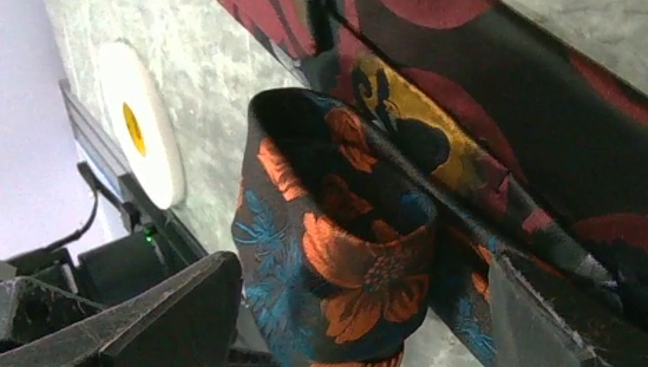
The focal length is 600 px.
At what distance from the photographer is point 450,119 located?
15.7 cm

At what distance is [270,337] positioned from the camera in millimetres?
171

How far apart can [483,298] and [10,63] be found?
2.038 feet

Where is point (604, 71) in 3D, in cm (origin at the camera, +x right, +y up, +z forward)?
(5.6, 2.3, 11.6)

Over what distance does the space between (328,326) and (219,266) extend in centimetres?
3.3

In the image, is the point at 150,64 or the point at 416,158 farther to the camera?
the point at 150,64

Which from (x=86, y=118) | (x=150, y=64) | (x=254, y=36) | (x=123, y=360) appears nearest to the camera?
(x=123, y=360)

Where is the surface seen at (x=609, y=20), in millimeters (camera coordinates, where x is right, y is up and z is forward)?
(56, 32, 113)

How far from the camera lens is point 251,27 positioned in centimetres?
23.5

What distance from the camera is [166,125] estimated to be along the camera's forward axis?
1.291 ft

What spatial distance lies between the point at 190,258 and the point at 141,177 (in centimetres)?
7.6

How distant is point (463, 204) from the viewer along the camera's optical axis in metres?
0.16

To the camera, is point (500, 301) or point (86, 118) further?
point (86, 118)

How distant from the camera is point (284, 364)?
167 millimetres

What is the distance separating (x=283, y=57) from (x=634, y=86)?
13.5cm

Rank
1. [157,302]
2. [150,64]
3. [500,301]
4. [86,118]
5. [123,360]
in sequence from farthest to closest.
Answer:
[86,118], [150,64], [500,301], [157,302], [123,360]

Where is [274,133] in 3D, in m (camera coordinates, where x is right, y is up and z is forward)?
(-0.014, 0.015, 0.186)

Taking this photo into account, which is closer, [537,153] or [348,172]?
[537,153]

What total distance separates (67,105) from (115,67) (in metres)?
0.29

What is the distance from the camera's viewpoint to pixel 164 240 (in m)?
0.47

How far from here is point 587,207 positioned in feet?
0.41

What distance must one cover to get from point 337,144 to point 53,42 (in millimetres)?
558

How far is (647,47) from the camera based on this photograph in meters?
0.11
